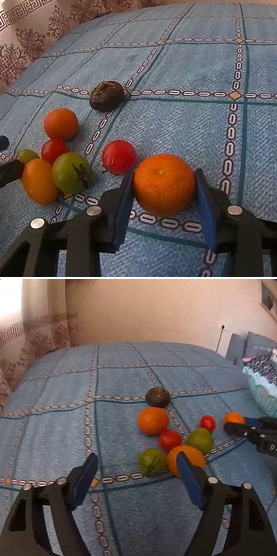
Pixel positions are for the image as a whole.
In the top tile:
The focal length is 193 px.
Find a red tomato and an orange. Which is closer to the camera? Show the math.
Red tomato: at (120, 156), depth ≈ 14.1 cm
Orange: at (164, 184), depth ≈ 10.2 cm
Compare the depths: 10.2 < 14.1
Closer to the camera: orange
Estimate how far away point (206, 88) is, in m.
0.20
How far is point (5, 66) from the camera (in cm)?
35.4
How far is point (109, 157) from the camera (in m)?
0.14
